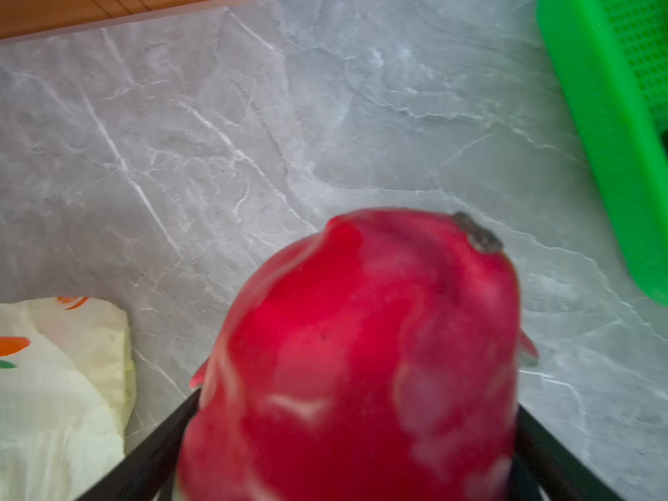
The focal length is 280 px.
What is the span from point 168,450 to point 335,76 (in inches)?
13.70

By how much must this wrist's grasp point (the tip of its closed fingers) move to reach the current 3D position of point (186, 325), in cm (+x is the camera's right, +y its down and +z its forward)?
(-17.4, 3.3, 24.2)

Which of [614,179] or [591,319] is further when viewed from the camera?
[591,319]

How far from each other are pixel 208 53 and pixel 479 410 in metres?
0.466

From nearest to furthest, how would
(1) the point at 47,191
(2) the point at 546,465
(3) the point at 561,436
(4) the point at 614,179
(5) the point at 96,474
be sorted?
(2) the point at 546,465 → (4) the point at 614,179 → (3) the point at 561,436 → (5) the point at 96,474 → (1) the point at 47,191

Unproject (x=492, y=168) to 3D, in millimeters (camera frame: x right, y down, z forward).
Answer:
(158, -77, 267)

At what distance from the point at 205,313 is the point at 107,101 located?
32.8 centimetres

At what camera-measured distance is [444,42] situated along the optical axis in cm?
29.5

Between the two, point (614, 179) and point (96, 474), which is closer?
point (614, 179)

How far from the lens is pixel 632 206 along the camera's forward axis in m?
0.191

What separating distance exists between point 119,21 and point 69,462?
56.3 cm

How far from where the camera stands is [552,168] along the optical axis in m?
0.252

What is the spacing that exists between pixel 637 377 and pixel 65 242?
64.8 centimetres

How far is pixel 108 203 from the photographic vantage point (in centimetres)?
39.0

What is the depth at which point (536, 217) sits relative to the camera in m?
0.251

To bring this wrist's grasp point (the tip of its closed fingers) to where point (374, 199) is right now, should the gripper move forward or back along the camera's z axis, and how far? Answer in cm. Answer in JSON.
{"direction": "forward", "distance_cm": 20.0}

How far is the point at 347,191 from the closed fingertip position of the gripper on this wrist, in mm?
236

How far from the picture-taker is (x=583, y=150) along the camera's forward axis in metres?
0.247

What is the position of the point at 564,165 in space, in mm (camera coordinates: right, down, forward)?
(217, -75, 250)

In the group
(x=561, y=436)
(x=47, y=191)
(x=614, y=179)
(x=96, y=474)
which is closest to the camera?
(x=614, y=179)

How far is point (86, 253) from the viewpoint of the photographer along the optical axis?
0.390 metres

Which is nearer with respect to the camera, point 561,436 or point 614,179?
point 614,179

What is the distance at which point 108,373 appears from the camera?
13.76 inches

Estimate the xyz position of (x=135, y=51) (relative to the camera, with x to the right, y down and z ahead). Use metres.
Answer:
(-0.283, -0.267, 0.412)

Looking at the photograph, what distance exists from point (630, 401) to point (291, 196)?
0.355 meters

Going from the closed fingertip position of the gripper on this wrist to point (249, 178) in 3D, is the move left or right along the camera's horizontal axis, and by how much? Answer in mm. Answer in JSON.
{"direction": "left", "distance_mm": 104}

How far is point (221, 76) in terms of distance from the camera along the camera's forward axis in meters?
0.367
